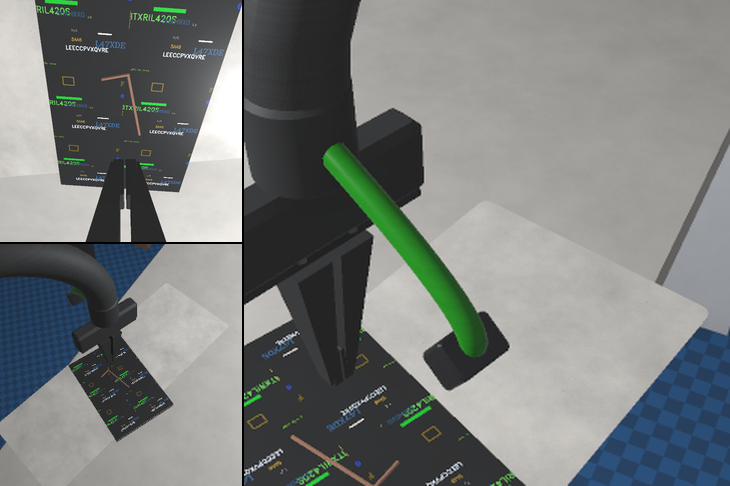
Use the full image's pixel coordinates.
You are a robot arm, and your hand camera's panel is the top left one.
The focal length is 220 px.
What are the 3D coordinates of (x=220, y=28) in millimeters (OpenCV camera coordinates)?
(83, -77, 182)

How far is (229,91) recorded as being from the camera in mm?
228

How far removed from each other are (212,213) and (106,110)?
0.841 feet

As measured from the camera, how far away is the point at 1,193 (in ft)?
1.109

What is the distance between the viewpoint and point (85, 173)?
28.7 centimetres

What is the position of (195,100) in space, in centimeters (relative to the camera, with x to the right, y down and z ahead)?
(7.5, -2.1, 22.1)

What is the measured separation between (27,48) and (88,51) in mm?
62

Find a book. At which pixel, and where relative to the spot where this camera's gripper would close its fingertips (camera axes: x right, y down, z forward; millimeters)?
(161, 78), offset (36, -71, 62)

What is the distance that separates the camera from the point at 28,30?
7.85 inches

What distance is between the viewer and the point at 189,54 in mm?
195

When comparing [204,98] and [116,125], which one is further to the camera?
[116,125]

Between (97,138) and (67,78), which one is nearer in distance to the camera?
(67,78)

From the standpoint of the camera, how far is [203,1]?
6.74 inches

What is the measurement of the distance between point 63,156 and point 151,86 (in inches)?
5.56

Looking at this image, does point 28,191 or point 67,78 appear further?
point 28,191

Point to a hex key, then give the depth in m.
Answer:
(131, 95), 0.217 m

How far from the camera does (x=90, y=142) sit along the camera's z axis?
0.842 ft

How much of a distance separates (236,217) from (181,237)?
102 mm

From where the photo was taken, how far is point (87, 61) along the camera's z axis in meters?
0.201
